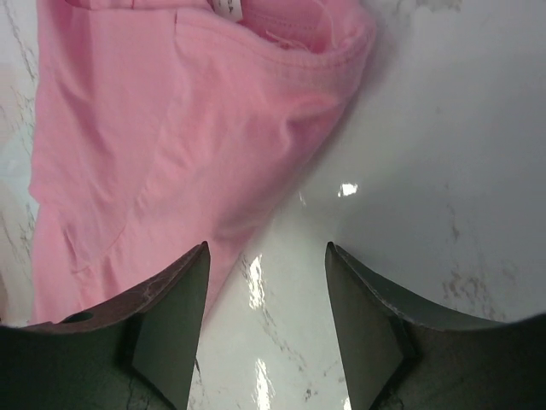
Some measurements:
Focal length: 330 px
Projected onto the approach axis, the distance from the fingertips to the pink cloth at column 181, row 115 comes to seven centimetres.
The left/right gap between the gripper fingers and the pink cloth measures five centimetres left.
